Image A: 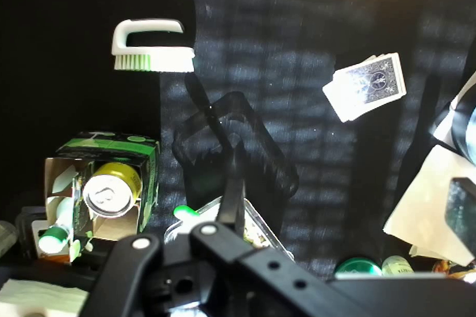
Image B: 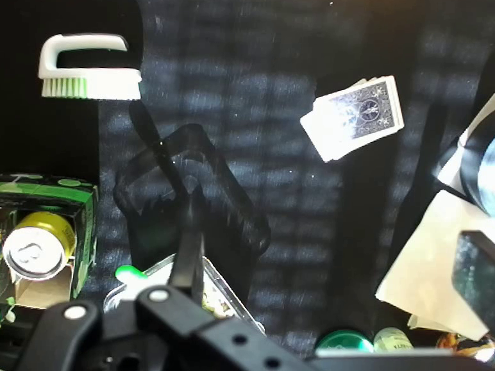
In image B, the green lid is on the right.
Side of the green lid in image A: left.
